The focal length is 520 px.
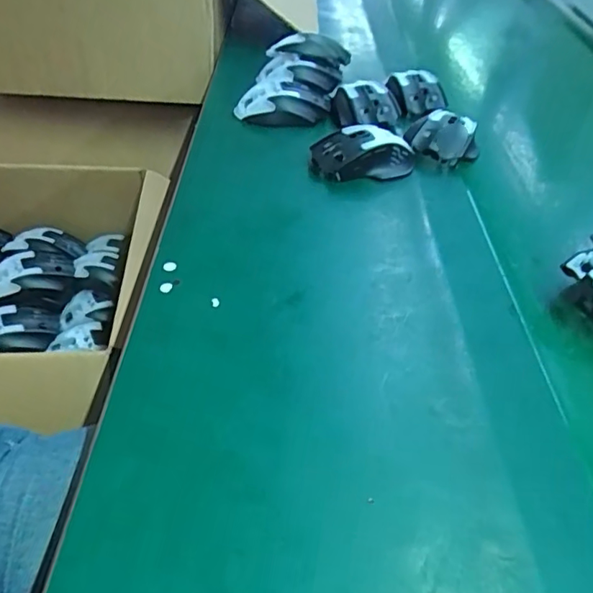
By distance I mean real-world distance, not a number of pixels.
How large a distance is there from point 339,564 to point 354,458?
6.2 cm

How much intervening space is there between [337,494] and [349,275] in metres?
0.191

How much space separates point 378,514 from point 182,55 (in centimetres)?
69.3

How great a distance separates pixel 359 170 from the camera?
0.539 metres

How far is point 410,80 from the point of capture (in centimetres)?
65.7

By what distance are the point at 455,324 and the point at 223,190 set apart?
285 mm

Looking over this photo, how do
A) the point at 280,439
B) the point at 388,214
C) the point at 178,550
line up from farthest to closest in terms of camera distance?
1. the point at 388,214
2. the point at 280,439
3. the point at 178,550

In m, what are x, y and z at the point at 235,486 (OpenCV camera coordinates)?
(-0.035, 0.110, 0.305)

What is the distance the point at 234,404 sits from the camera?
350 millimetres

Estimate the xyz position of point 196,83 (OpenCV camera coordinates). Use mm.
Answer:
(-148, -316, 781)

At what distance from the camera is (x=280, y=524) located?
0.289 metres

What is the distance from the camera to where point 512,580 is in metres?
0.270

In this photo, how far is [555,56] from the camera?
0.974 metres

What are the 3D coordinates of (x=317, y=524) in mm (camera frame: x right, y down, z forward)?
(12, 126, 290)

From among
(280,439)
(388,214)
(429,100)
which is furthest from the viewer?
(429,100)

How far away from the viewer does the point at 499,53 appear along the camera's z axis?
1.002m

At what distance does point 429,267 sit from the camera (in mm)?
443

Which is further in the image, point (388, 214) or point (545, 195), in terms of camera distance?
point (545, 195)

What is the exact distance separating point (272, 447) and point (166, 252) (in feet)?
0.696

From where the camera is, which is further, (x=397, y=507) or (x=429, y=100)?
(x=429, y=100)

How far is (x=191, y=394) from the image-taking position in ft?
1.161

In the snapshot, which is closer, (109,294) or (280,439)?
(280,439)

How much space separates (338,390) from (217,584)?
14.0 cm
